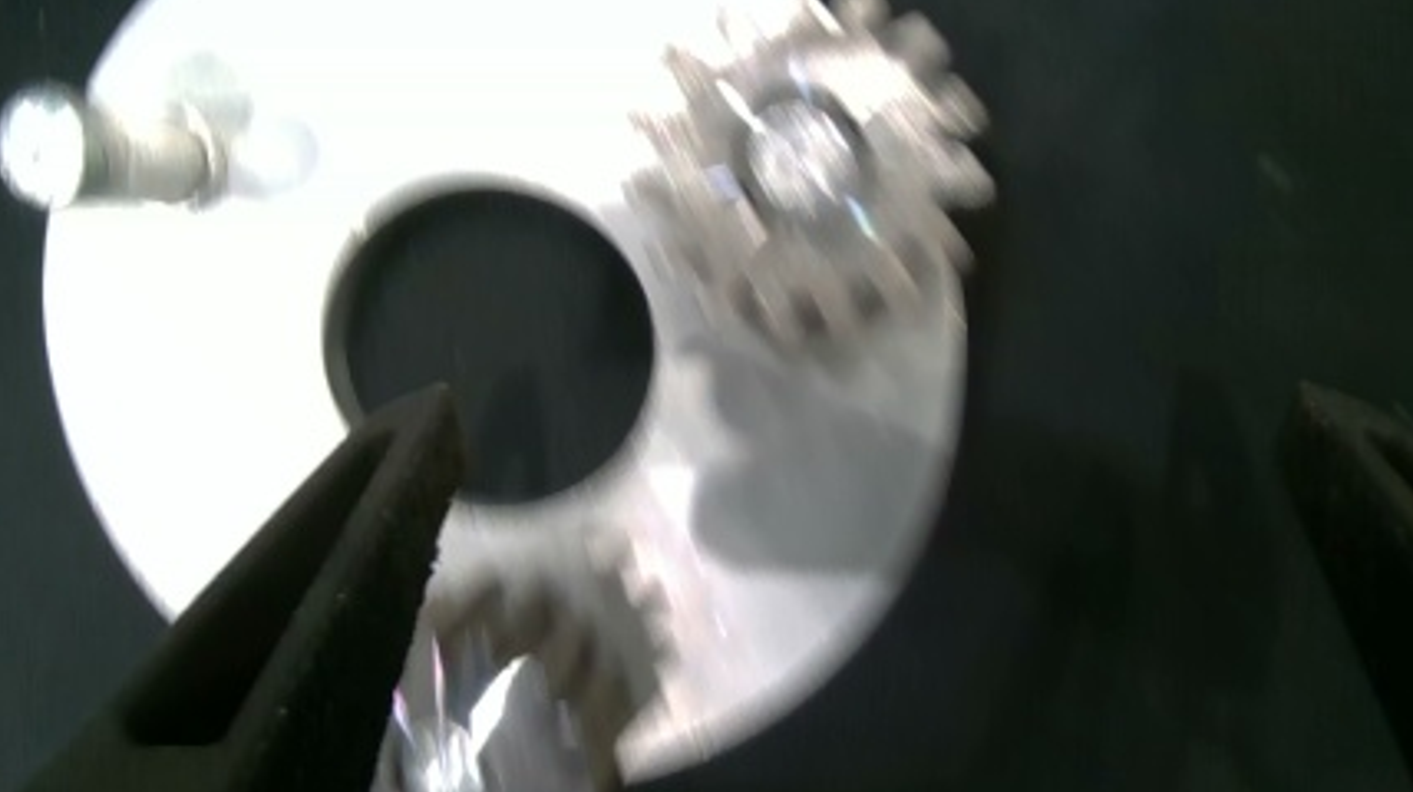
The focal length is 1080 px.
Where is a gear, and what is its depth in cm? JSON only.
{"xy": [803, 189], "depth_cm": 13.2}
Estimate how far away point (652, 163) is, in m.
0.147
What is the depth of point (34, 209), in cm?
16.5
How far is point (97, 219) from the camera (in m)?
0.154
